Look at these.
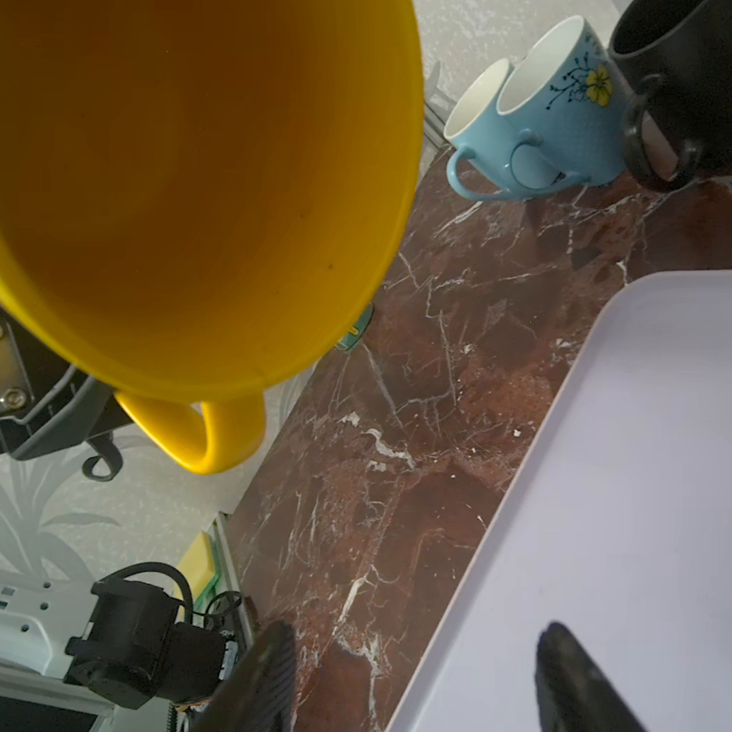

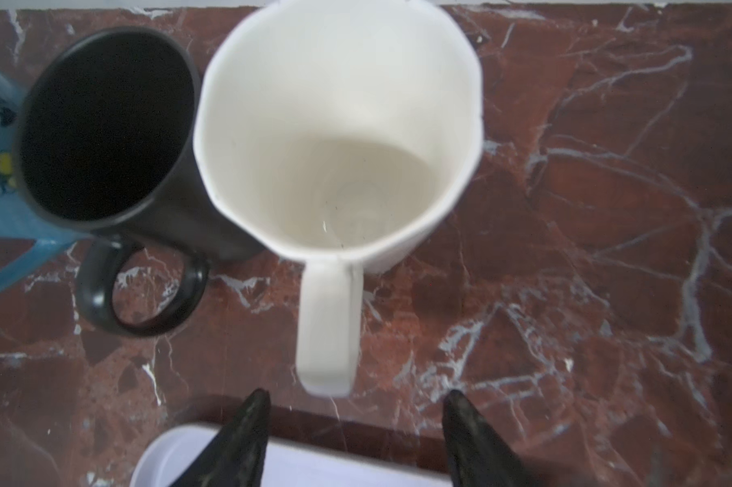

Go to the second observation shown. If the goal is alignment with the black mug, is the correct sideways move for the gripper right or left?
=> left
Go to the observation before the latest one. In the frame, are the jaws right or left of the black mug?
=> left
